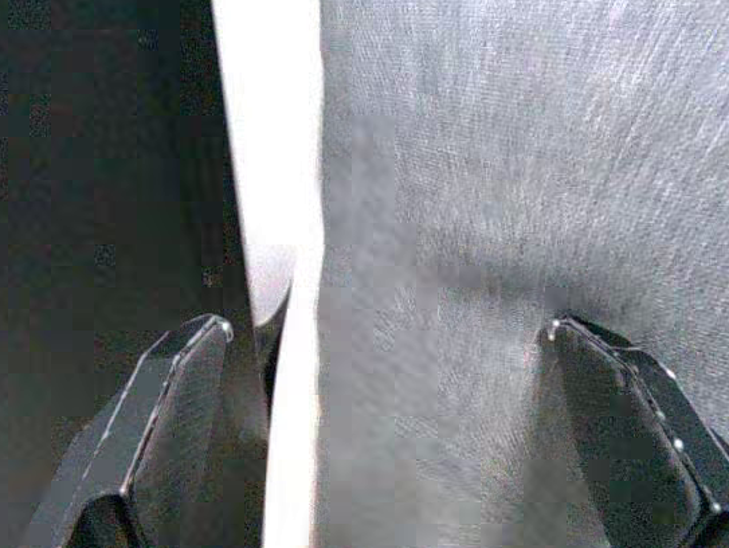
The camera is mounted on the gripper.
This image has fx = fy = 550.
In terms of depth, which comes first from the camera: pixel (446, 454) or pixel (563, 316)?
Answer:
Pixel (563, 316) sits closer.
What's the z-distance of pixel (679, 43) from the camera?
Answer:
Roughly 9 cm from the viewpoint.
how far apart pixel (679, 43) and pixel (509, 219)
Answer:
Roughly 4 cm.
